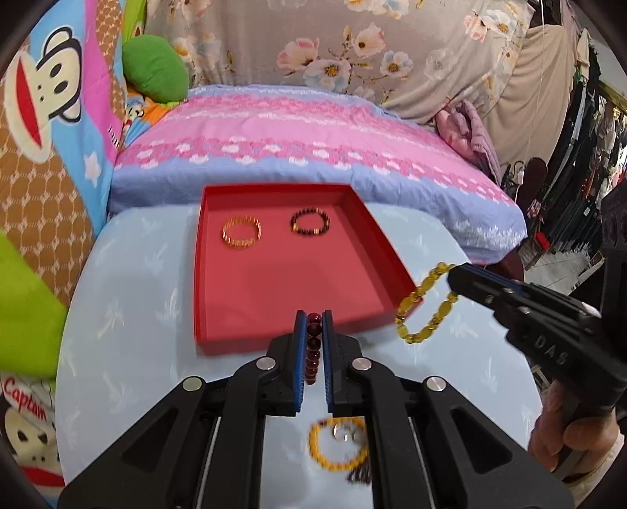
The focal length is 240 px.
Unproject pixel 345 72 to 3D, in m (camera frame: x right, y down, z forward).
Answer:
(0.148, -0.856, 0.893)

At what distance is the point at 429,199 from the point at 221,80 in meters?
1.008

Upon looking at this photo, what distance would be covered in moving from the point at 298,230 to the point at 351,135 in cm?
44.3

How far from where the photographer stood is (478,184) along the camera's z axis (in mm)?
687

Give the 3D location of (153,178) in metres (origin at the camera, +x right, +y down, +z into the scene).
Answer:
(-0.290, -0.138, 0.352)

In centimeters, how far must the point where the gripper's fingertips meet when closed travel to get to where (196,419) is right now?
8.9

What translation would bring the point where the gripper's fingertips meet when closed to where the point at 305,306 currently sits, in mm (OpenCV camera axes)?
(-10, 26, 147)

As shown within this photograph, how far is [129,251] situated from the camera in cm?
27.2

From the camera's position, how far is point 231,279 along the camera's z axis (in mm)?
281

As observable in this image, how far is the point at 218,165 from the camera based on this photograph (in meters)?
0.391

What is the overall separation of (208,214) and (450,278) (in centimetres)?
33.8

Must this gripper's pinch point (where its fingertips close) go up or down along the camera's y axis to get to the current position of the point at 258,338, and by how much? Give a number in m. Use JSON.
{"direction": "down", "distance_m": 0.038}

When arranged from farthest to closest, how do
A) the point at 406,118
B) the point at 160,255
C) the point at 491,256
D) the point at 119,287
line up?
the point at 406,118, the point at 491,256, the point at 160,255, the point at 119,287

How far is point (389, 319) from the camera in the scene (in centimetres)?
25.7

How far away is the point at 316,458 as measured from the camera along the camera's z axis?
162 mm

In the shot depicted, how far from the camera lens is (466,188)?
60.9cm

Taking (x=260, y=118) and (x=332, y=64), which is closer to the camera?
(x=260, y=118)

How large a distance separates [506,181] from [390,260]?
54.46 inches

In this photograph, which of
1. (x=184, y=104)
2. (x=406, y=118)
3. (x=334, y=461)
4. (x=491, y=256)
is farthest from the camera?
(x=406, y=118)

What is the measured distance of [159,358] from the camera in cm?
19.5

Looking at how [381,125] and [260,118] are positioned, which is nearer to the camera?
[260,118]

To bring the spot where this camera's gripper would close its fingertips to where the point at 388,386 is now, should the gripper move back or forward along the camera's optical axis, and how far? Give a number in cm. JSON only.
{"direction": "back", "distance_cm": 6.9}

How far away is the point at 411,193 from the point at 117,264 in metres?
0.570

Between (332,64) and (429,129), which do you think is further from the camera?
(429,129)

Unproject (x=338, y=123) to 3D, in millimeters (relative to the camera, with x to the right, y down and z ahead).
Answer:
(81, -430, 708)

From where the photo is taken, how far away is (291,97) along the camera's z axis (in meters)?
0.846

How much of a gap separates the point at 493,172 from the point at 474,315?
961 mm
